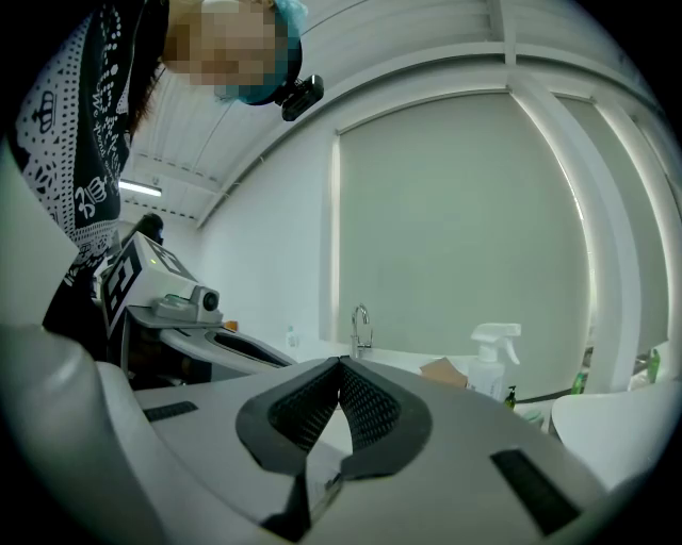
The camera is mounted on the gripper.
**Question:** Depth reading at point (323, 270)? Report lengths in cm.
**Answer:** From the lens, point (323, 270) is about 96.0 cm away.

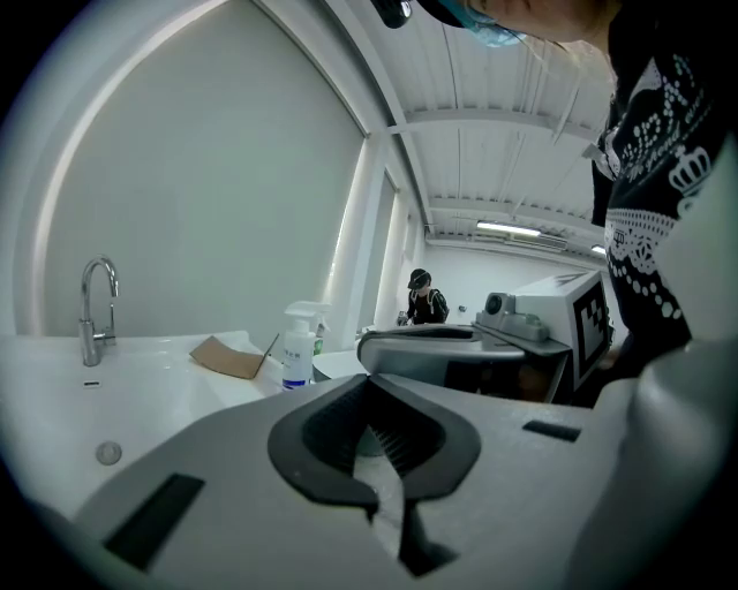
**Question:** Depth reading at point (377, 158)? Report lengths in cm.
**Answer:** From the lens, point (377, 158) is about 132.2 cm away.

